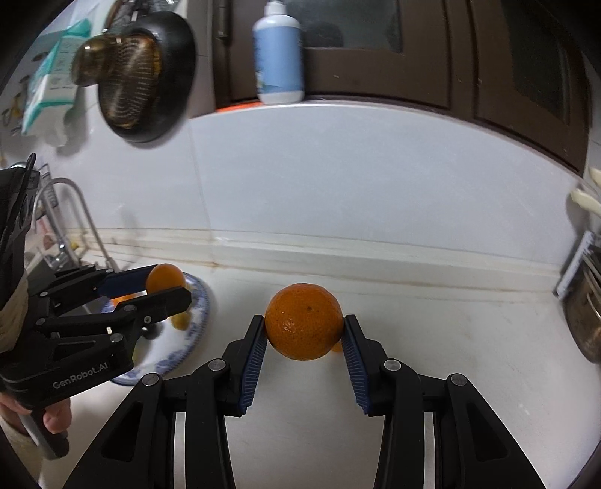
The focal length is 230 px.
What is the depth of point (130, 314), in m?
0.096
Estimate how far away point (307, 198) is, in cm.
29.7
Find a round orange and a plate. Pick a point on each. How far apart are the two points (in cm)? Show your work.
Round orange: at (303, 316), depth ≈ 10.1 cm
Plate: at (159, 355), depth ≈ 22.9 cm
Gap in the image plane ≈ 20.3 cm
Depth gap = 22.9 − 10.1 = 12.8 cm
Distance = √(gap in the image plane² + depth gap²) = √(20.3² + 12.8²) = 24.0 cm
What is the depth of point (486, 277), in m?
0.293
